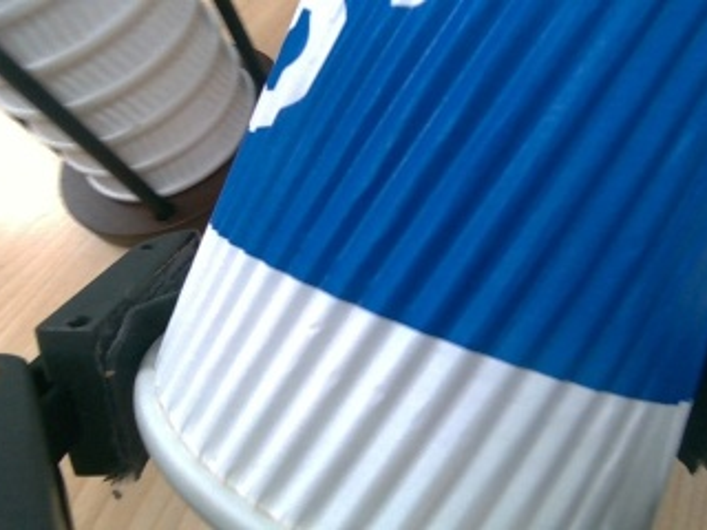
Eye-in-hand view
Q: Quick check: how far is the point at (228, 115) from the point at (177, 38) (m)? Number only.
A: 0.034
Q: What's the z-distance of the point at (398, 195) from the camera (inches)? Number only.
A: 2.0
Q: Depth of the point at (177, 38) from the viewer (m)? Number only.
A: 0.152
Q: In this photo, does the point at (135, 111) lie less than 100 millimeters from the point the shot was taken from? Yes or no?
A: No.
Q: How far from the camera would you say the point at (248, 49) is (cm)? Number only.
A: 18.1
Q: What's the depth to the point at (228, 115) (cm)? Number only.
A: 18.1
